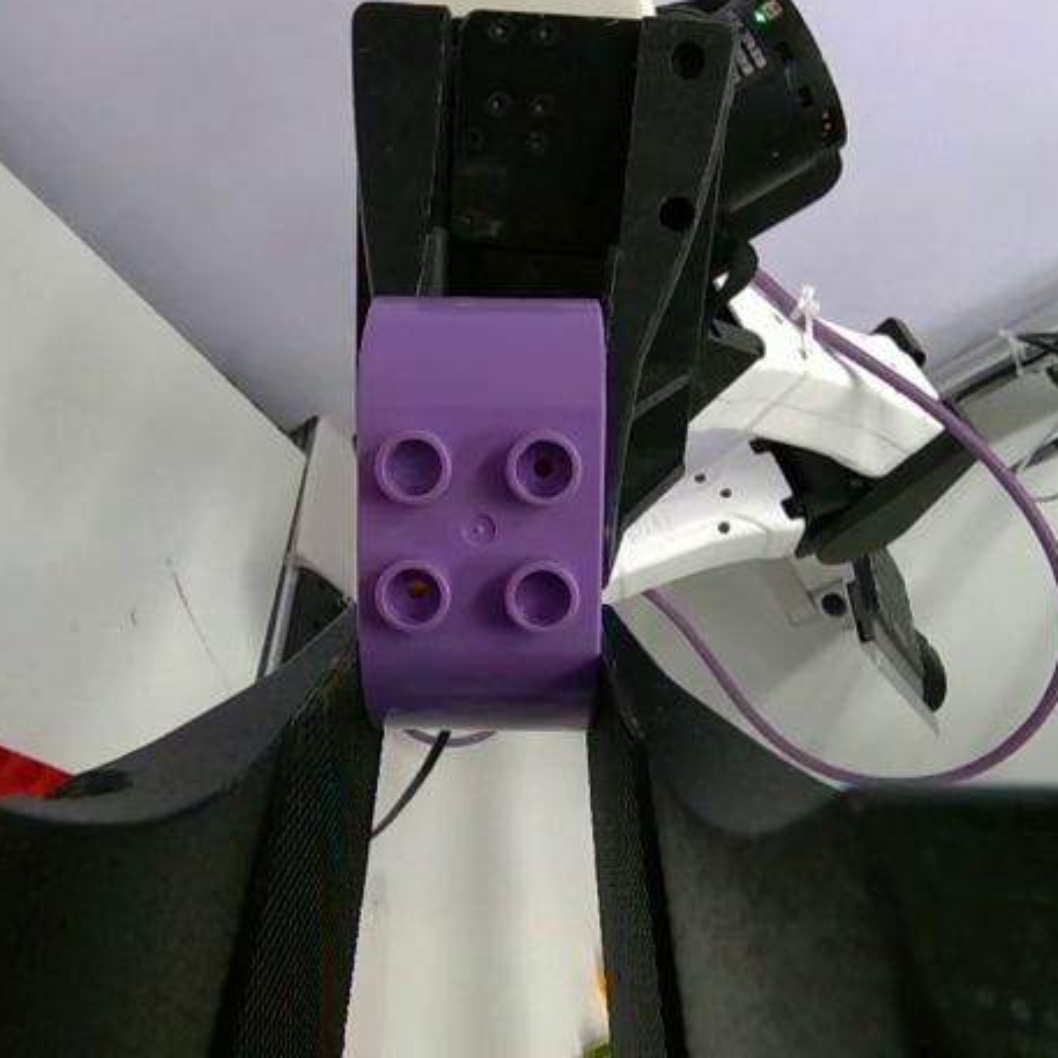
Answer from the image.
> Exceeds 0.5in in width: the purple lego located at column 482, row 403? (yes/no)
yes
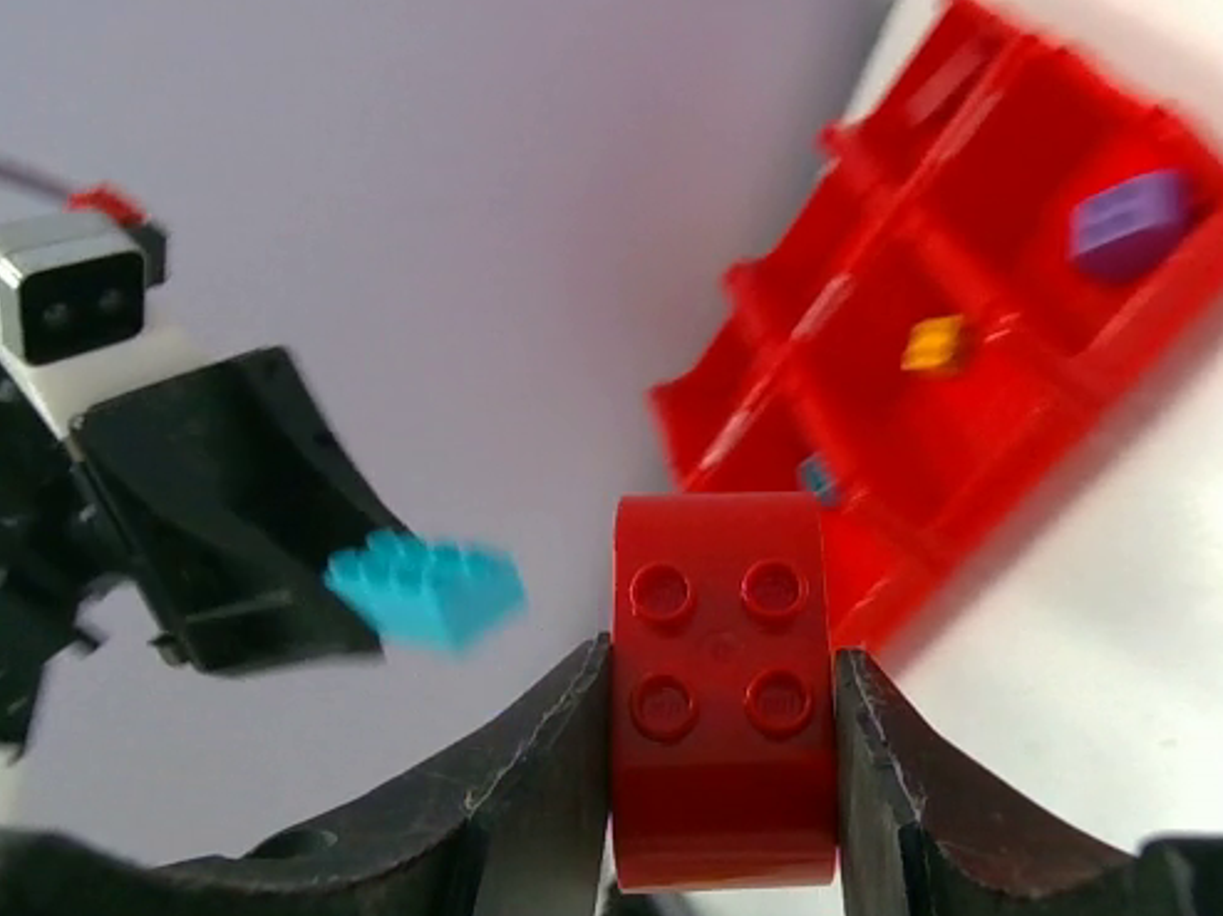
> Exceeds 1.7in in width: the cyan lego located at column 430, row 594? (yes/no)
no
